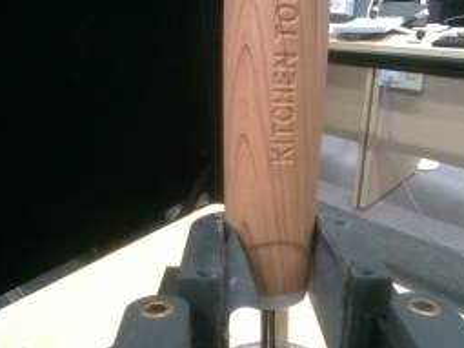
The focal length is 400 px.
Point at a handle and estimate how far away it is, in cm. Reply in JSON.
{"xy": [275, 137], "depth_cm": 8.9}
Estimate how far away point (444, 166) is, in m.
2.341
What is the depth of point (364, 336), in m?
0.077
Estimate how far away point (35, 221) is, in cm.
117.1
